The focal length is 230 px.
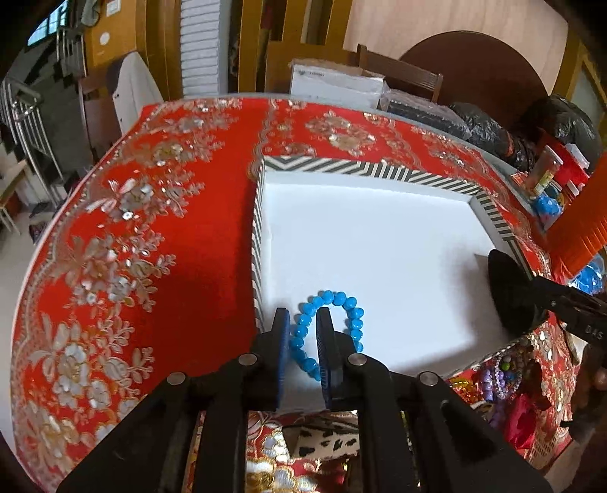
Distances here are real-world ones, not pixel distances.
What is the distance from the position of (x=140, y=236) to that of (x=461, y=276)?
34.2cm

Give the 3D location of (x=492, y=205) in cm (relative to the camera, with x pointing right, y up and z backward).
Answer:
(28.1, 7.3, -25.8)

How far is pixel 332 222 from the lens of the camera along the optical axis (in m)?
0.229

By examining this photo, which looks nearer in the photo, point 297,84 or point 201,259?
point 201,259

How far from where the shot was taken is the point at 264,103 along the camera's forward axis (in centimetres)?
40.5

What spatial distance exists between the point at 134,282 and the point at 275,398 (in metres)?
0.175

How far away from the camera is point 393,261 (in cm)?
21.3

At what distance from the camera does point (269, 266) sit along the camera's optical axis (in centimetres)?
19.1

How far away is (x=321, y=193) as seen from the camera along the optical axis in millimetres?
252

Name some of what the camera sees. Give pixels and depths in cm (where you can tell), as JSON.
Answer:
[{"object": "red embroidered tablecloth", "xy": [125, 243], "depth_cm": 18.7}, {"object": "orange thread spool", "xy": [581, 228]}, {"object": "striped-rim tray", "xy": [364, 173], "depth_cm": 25.3}, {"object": "blue bead bracelet", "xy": [356, 313]}]

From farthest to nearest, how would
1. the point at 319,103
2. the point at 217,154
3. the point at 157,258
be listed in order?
1. the point at 319,103
2. the point at 217,154
3. the point at 157,258

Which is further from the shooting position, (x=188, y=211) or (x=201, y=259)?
(x=188, y=211)

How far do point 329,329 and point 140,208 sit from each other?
246 mm

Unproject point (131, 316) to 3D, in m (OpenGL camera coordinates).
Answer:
(-0.142, -0.051, -0.149)

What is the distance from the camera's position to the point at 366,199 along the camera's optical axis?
258 millimetres

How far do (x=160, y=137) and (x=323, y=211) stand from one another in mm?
320

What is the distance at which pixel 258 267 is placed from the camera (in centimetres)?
15.9

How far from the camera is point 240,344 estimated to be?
155mm
